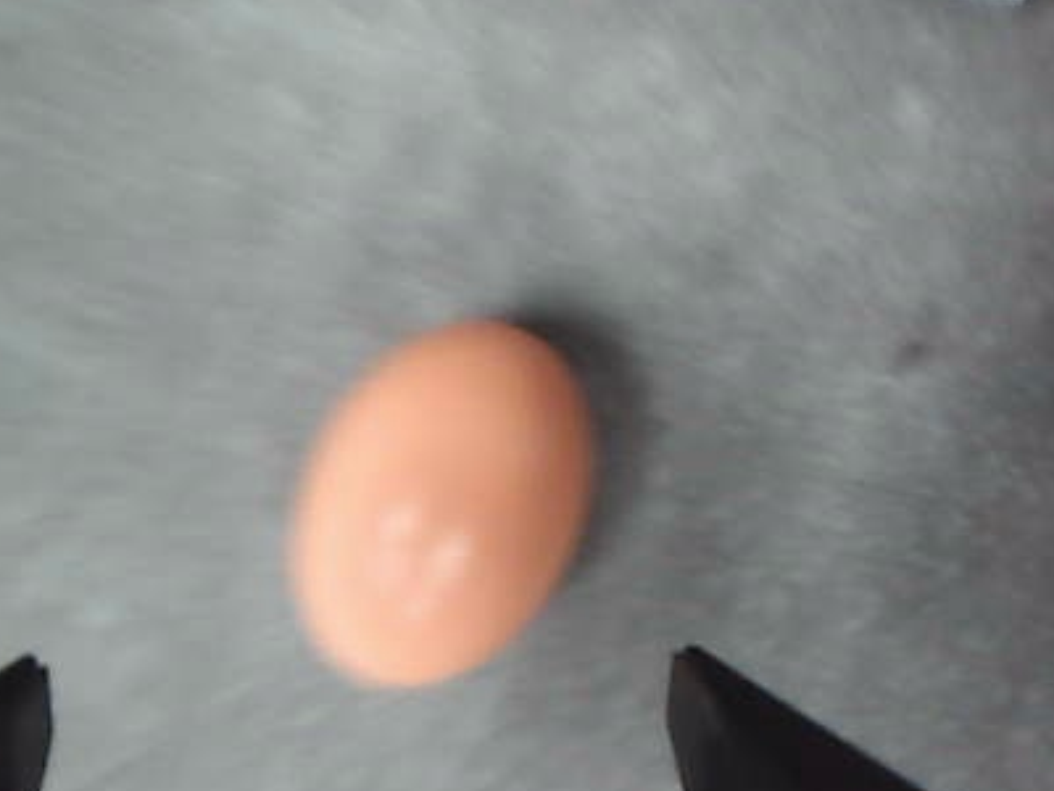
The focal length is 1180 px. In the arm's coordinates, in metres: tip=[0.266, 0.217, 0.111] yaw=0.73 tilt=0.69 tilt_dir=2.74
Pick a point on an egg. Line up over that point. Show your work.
Egg: pixel (438, 512)
Where the gripper would land: (524, 696)
Gap right in the image ≈ -0.005 m
Gap up in the image ≈ 0.026 m
Image right, in the arm's axes = (cos(yaw), sin(yaw)) = (cos(0.73), sin(0.73)) = (0.745, 0.667)
Image up, in the arm's axes = (-sin(yaw), cos(yaw)) = (-0.667, 0.745)
Move = gap right * image right + gap up * image up = -0.005 * (0.745, 0.667) + 0.026 * (-0.667, 0.745) = (-0.021, 0.016) m
Target = tip + move = (0.266, 0.217) + (-0.021, 0.016) = (0.245, 0.233) m
Length of the move = sqrt((-0.021)^2 + 0.016^2) = 0.026 m
Lined up before moving (within 0.02 m)? 0.026 >= 0.02, so no
